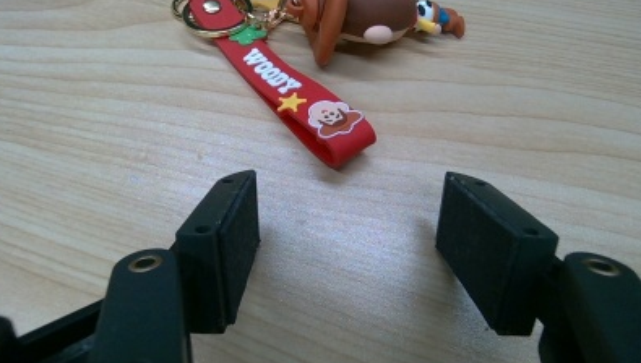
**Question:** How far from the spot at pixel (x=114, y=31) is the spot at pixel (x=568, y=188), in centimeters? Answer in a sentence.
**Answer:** The 3D distance between the spot at pixel (x=568, y=188) and the spot at pixel (x=114, y=31) comes to 19.1 centimetres.

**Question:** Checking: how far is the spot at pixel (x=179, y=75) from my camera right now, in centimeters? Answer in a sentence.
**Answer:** The camera sees the spot at pixel (x=179, y=75) at a depth of 14.2 centimetres.

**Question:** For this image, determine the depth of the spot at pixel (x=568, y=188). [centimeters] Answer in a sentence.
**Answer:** The spot at pixel (x=568, y=188) lies at roughly 11.6 centimetres from the camera.

